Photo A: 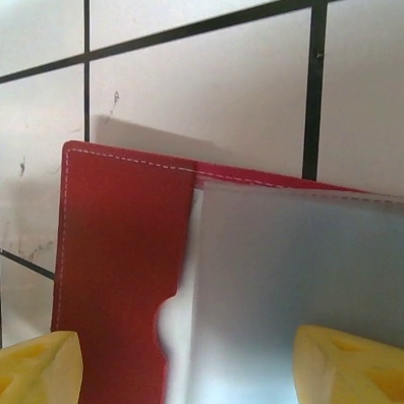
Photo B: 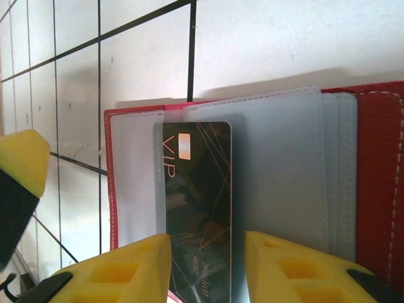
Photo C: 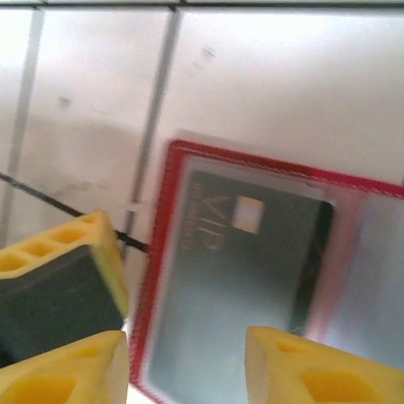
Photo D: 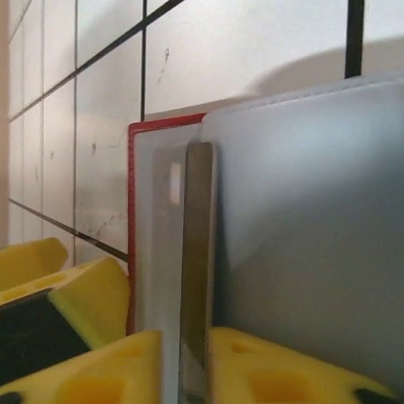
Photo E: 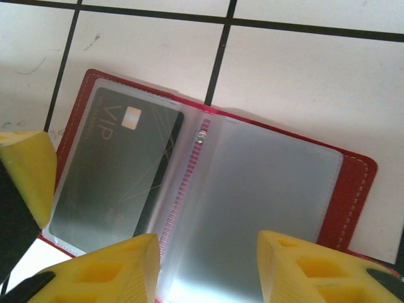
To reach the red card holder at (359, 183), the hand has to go right.
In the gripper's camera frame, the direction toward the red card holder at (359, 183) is up.
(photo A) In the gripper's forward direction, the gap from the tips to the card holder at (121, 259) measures 48 mm.
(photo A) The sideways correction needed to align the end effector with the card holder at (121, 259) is 21 mm left.
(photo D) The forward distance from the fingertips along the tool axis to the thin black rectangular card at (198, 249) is 27 mm.
